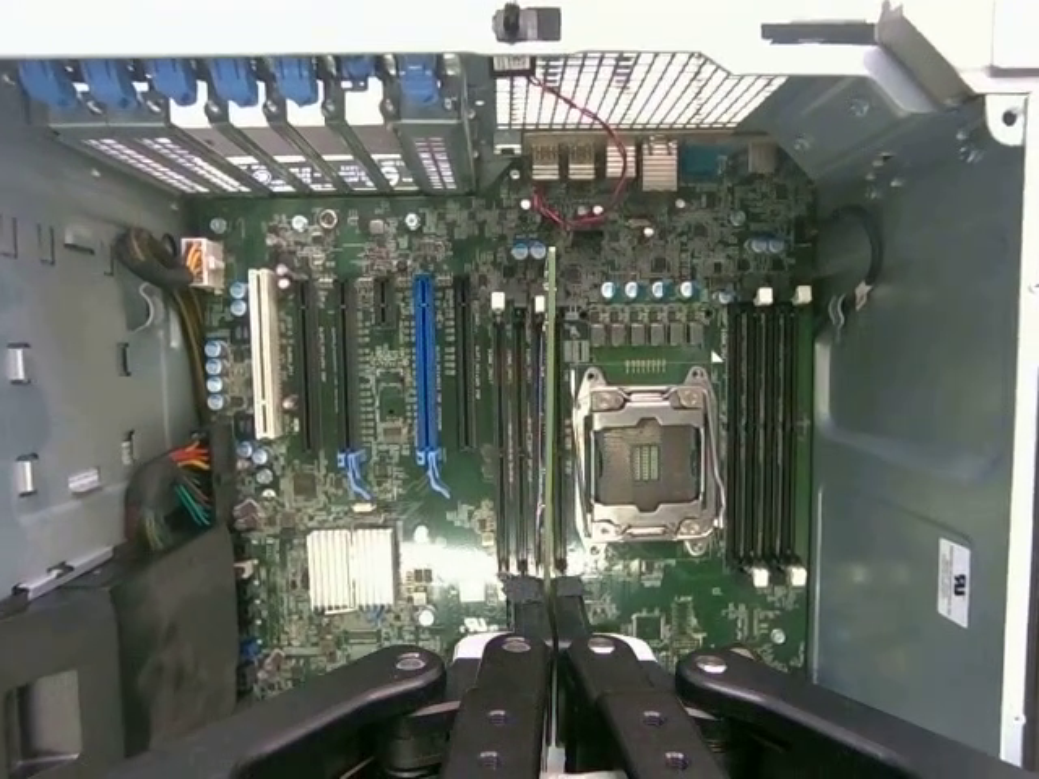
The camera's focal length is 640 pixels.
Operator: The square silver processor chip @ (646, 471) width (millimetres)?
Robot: 75 millimetres
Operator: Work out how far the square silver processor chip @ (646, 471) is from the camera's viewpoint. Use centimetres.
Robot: 34.2 centimetres
